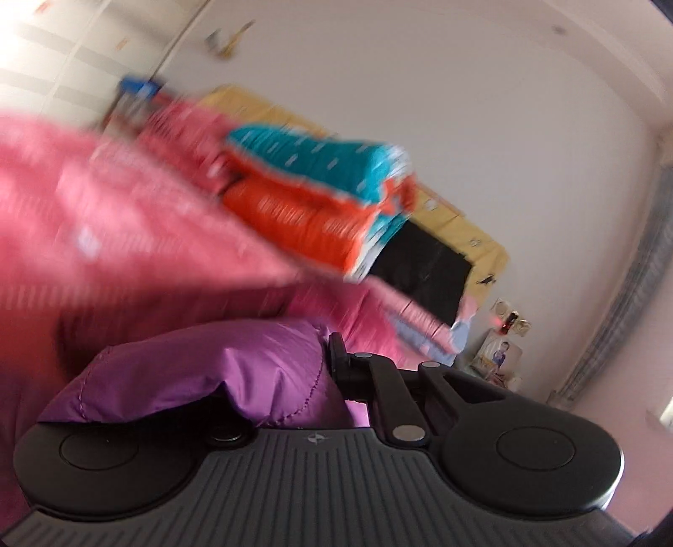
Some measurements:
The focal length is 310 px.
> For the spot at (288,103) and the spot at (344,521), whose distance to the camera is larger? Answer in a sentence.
The farther one is the spot at (288,103).
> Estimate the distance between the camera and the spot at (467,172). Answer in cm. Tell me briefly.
About 128.7 centimeters from the camera.
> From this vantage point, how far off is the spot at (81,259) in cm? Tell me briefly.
36.0 centimeters or so.
